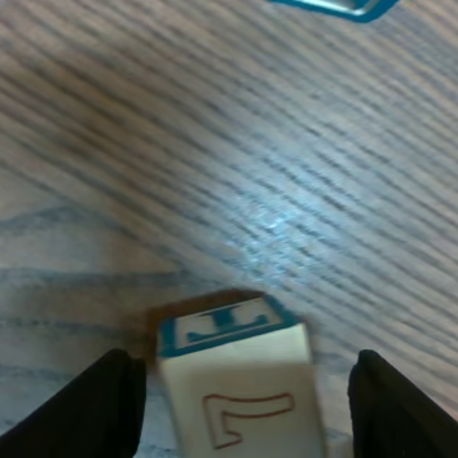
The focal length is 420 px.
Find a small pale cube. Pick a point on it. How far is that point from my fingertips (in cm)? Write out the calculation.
Where the fingertips would meet: pixel (228, 374), depth ~ 9.5 cm
Small pale cube: pixel (236, 355), depth ~ 8.2 cm
Ahead = object depth - fingertip depth = 8.2 - 9.5 = -1.3 cm
Right of the fingertips ~ 0.2 cm
Down from the fingertips ~ -0.8 cm
Distance = sqrt(ahead**2 + right**2 + down**2) = sqrt((-1.3)**2 + 0.2**2 + (-0.8)**2) = 1.5 cm
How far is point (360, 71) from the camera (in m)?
0.115
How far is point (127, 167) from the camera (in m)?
0.108
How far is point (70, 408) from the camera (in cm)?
6.7
